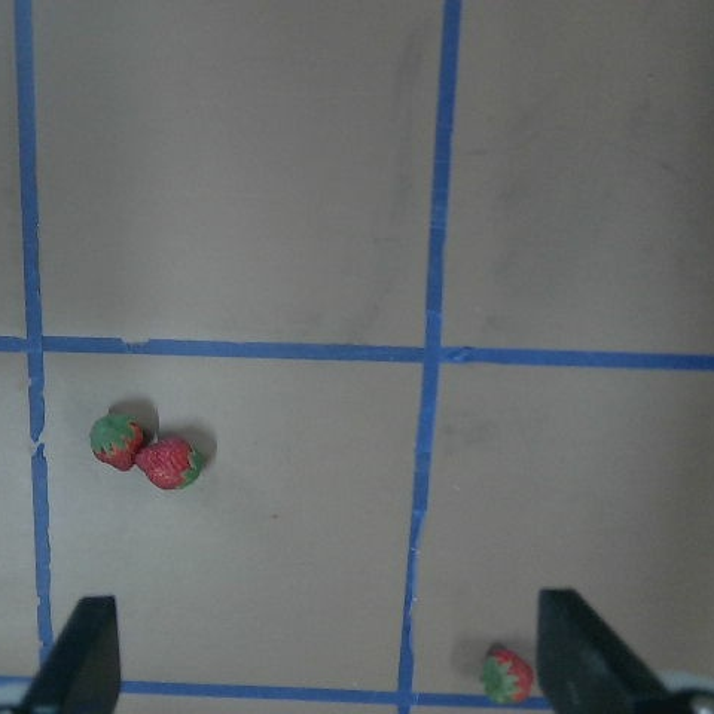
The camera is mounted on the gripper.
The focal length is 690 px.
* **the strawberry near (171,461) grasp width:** 3.2 centimeters
